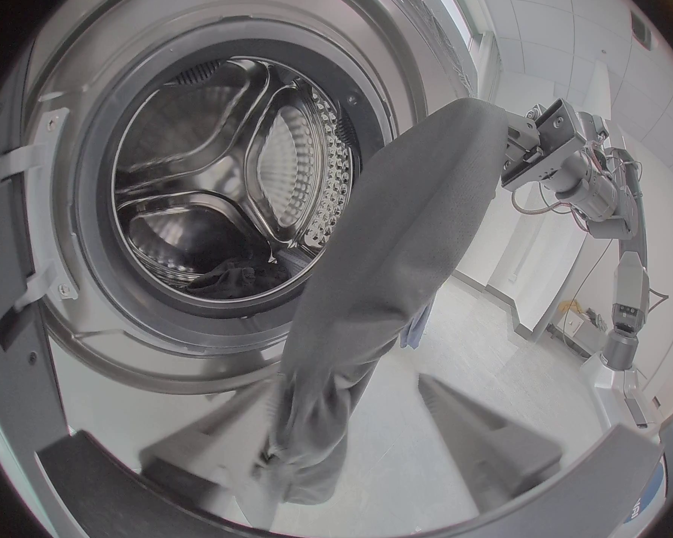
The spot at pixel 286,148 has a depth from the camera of forty-one centimetres.
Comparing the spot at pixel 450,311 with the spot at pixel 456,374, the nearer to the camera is the spot at pixel 456,374.
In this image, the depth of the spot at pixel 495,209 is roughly one hundred sixty-five centimetres.
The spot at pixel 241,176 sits thirty-six centimetres from the camera.
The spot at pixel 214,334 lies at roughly nineteen centimetres from the camera.
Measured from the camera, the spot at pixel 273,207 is forty-seven centimetres away.
